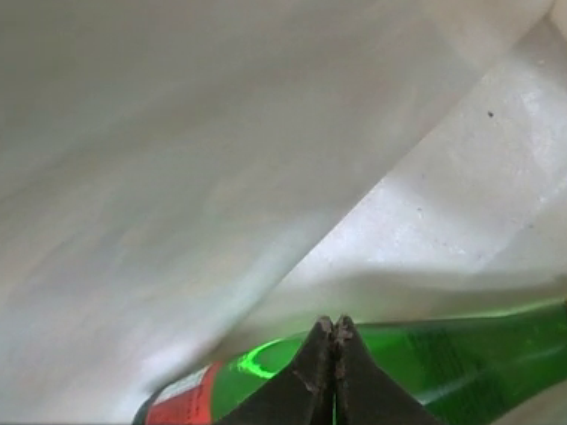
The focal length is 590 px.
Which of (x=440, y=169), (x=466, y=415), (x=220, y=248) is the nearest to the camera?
(x=466, y=415)

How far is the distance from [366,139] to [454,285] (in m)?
0.066

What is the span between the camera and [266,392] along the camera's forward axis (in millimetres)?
94

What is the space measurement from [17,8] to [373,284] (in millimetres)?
163

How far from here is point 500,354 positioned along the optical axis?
0.612ft

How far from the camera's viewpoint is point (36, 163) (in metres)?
0.225

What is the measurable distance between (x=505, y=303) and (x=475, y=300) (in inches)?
0.45

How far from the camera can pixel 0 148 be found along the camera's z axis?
0.744 ft

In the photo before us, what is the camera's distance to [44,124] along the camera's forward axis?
22.3 cm

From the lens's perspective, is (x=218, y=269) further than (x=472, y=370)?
Yes

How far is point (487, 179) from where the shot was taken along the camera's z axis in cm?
21.0

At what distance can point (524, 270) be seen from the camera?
0.702ft

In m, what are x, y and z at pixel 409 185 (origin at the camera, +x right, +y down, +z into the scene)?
(0.048, -0.010, 0.220)

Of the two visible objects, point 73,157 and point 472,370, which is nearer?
point 472,370

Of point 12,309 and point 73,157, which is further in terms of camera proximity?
point 12,309

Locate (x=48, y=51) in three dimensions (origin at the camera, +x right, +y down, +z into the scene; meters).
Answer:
(-0.083, -0.057, 0.219)

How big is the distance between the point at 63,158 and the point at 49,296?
0.085m

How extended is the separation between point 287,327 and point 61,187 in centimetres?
10.5

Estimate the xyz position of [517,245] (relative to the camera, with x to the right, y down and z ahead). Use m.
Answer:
(0.088, 0.012, 0.212)

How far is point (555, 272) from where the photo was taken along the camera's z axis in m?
0.211

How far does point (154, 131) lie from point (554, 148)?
0.485 ft

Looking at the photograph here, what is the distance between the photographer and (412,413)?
8.2 centimetres

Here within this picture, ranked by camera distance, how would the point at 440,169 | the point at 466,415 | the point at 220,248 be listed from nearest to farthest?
the point at 466,415 → the point at 440,169 → the point at 220,248
